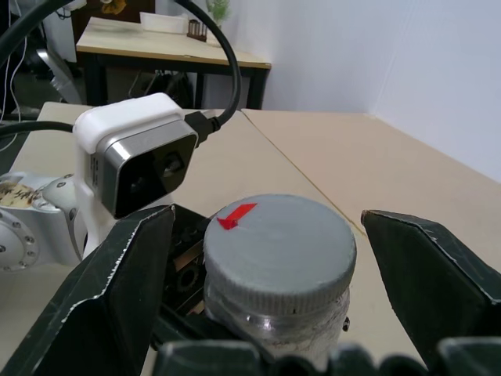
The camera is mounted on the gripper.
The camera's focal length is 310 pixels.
Input: Check whether the grey lid measures more than 32 millimeters from side to side. Answer yes or no.
Output: Yes.
